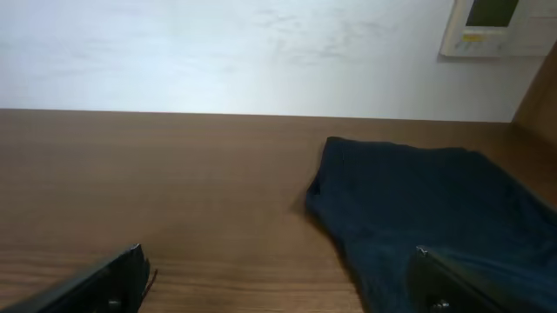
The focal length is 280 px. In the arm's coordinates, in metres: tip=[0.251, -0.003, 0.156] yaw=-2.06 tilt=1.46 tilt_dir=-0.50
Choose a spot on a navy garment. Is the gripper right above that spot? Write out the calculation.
Navy garment: pixel (399, 196)
Going straight down, the gripper lands: below the picture
Error right in the picture: about 0.169 m
Error up in the picture: about 0.233 m
Picture right, in the arm's axes = (cos(yaw), sin(yaw)) = (cos(-2.06), sin(-2.06)) = (-0.470, -0.883)
Picture up, in the arm's axes = (-sin(yaw), cos(yaw)) = (0.883, -0.470)
Move = error right * picture right + error up * picture up = 0.169 * (-0.470, -0.883) + 0.233 * (0.883, -0.470) = (0.126, -0.259) m
Goal = tip + move = (0.251, -0.003) + (0.126, -0.259) = (0.377, -0.262) m
Length of the move = sqrt(0.126^2 + (-0.259)^2) = 0.288 m
Lined up (within 0.02 m)? 0.288 >= 0.02, so no
